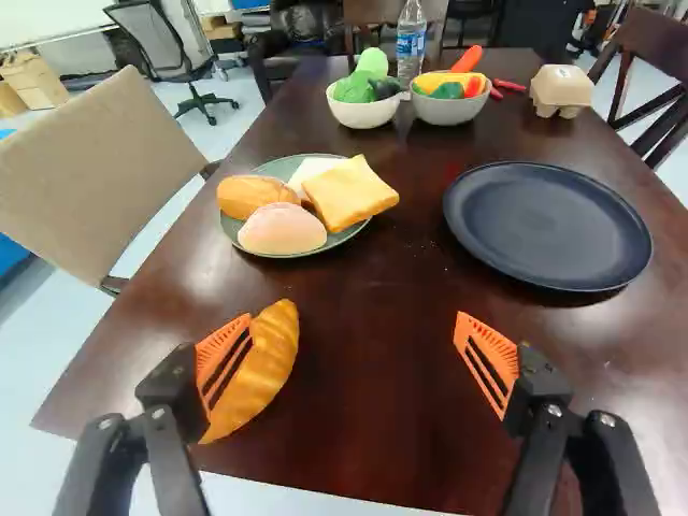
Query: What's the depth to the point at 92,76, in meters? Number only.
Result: 3.514
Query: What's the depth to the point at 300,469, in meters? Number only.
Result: 0.215
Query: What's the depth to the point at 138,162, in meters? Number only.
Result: 0.591
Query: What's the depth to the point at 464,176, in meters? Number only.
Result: 0.420
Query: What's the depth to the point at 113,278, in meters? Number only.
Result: 0.579
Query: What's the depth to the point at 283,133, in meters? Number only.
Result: 0.596
